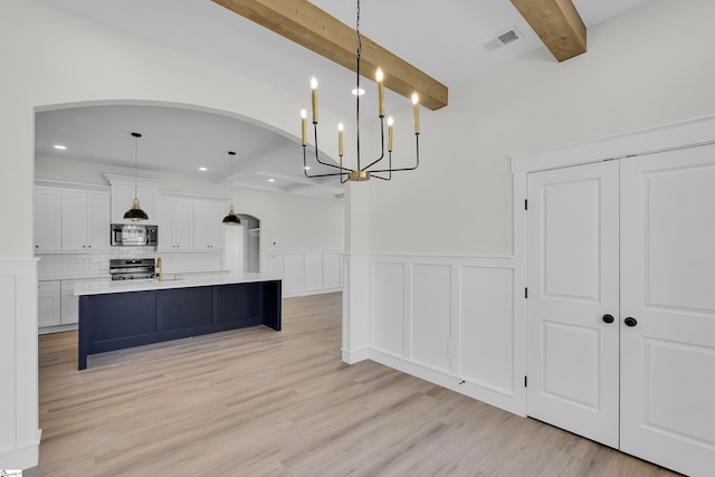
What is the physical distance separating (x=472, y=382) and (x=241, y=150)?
4731mm

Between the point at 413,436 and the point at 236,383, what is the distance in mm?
1903

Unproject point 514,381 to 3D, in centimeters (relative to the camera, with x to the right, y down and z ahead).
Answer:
(132, 120, 275)

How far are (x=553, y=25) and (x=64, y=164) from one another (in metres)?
7.63

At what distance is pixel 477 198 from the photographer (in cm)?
302

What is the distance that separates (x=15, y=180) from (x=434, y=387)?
3.62m

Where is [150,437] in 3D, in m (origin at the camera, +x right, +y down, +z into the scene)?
(-1.53, 1.47, 2.42)

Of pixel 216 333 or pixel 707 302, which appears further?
pixel 216 333

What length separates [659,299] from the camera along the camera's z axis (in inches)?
82.7

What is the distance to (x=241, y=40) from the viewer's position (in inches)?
99.9

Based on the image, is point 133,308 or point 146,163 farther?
point 146,163

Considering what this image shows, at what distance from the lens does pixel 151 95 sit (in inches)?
99.4

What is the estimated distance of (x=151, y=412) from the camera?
278 centimetres

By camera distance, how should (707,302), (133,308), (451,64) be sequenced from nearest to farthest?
(707,302) < (451,64) < (133,308)

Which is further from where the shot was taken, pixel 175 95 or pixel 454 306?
pixel 454 306

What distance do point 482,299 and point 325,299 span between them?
5.98m

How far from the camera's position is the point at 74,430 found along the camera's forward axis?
8.21 ft

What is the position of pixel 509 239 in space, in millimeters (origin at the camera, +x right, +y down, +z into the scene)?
(1295, 9, 2789)

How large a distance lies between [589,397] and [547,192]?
1.53 m

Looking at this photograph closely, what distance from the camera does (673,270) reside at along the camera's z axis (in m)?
2.05

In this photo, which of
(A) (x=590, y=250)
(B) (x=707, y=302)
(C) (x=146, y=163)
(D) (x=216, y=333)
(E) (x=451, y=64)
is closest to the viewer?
(B) (x=707, y=302)

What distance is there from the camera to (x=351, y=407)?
2.87m

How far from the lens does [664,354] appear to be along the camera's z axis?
209cm
